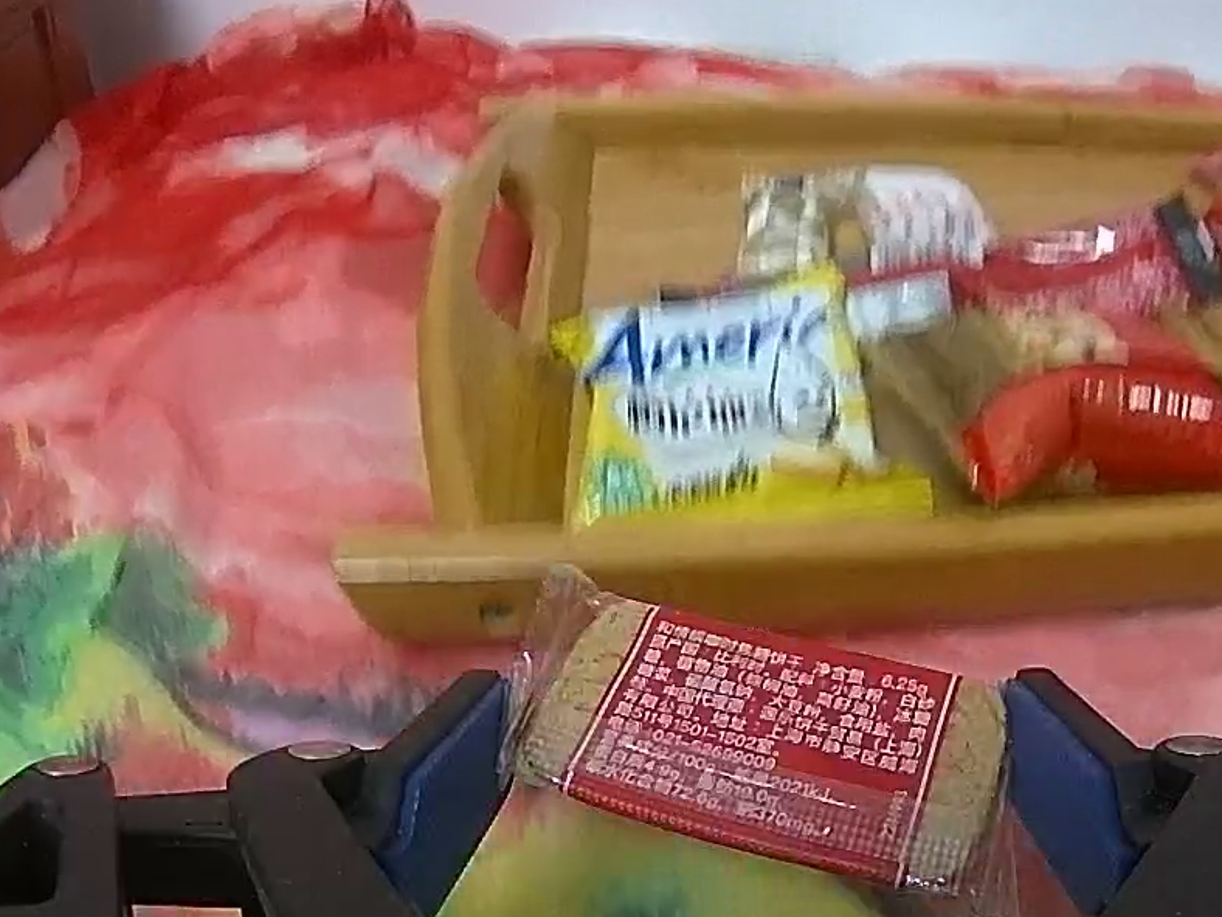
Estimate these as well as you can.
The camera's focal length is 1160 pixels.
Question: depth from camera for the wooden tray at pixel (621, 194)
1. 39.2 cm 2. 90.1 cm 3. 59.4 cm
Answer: 1

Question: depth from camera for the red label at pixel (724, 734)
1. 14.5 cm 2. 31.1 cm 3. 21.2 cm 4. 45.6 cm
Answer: 1

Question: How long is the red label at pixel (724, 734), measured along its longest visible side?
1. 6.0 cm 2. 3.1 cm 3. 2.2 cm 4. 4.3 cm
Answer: 4

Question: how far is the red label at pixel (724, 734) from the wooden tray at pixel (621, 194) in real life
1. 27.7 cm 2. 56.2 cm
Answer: 1

